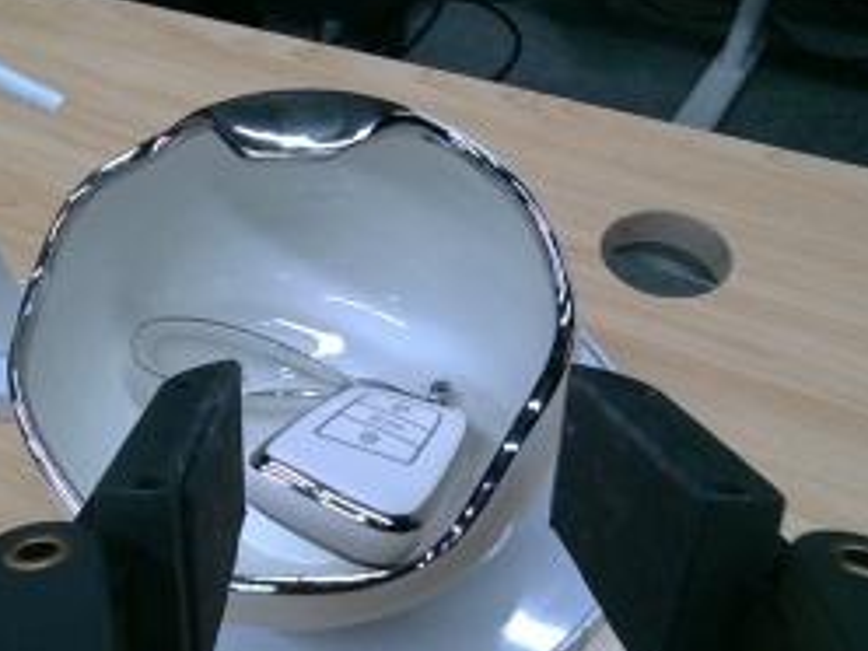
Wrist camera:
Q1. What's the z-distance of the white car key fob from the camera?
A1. 163 mm

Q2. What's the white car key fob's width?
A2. 37 mm

